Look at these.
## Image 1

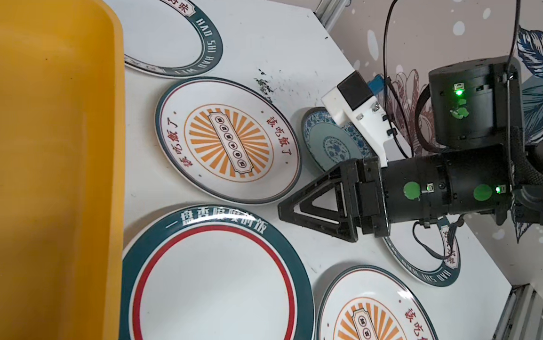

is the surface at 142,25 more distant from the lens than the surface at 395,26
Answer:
no
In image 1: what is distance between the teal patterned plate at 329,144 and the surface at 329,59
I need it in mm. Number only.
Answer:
245
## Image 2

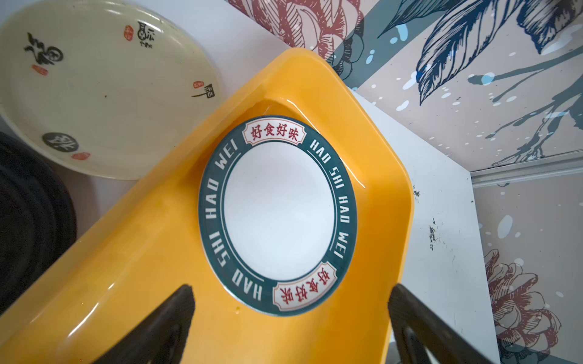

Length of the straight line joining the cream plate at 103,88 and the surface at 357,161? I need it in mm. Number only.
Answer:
296
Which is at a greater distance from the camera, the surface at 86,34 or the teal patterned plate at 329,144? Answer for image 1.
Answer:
teal patterned plate at 329,144
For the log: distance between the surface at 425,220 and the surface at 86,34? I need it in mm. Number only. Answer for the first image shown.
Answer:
368
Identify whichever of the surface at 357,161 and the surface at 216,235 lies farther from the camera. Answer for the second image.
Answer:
surface at 357,161
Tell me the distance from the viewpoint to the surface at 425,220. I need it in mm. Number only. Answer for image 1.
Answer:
270
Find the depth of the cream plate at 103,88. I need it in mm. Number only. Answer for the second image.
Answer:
175
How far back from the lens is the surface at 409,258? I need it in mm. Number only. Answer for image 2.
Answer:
374
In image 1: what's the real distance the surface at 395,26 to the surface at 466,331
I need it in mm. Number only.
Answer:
571
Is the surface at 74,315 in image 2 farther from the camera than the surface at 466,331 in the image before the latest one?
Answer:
no
